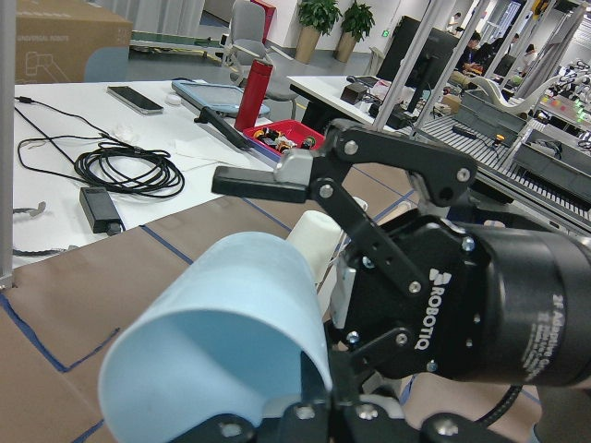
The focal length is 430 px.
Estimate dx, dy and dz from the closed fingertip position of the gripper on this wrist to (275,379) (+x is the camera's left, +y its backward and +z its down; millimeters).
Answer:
(22, -29, 12)

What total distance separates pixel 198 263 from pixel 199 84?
1.447m

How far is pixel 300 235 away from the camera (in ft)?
1.927

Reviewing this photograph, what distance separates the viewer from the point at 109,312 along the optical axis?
0.538 meters

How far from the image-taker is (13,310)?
488 mm

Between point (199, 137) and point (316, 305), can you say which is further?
point (199, 137)

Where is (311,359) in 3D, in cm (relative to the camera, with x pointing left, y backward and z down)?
(-0.4, -13.4, 4.2)

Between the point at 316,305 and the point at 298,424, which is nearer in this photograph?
the point at 298,424

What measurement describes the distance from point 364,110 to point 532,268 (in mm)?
2023

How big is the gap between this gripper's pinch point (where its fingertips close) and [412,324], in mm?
52

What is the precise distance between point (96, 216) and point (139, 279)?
22.0cm

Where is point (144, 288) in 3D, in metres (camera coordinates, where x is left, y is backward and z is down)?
(0.211, -0.591, 0.090)

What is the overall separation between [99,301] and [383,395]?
1.458ft

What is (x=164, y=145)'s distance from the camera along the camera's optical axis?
1118 mm

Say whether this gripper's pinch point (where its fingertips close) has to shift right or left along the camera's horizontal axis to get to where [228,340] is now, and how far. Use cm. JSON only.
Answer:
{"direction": "left", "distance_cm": 4.3}

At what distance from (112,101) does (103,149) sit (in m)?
0.322

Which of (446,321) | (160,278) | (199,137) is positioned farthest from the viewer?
(199,137)

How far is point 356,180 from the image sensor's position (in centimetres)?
118.6

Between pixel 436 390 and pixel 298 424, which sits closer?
pixel 298 424

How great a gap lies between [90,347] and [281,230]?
16.68 inches

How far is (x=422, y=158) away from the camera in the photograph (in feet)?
0.566

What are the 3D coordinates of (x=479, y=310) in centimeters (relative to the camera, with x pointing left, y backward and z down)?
(-7.5, -17.7, 3.6)

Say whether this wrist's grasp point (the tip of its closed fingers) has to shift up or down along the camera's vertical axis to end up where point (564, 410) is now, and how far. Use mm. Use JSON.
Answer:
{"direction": "down", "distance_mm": 57}

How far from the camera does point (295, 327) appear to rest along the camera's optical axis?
0.138m

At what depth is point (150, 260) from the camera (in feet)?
2.094

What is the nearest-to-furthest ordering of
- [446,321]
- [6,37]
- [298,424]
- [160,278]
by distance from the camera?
1. [298,424]
2. [446,321]
3. [6,37]
4. [160,278]

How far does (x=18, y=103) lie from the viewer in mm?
1029
